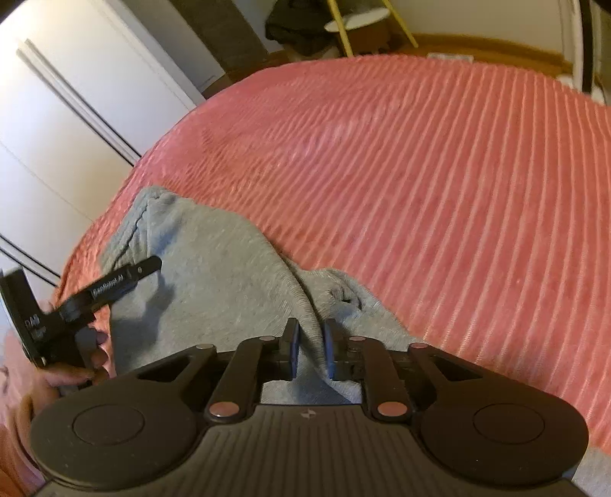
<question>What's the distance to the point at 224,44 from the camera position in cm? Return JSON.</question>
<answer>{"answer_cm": 196.7}</answer>
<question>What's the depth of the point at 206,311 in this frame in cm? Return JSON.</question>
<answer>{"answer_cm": 20.9}</answer>
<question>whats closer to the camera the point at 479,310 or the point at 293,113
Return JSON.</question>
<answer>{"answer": "point at 479,310"}</answer>
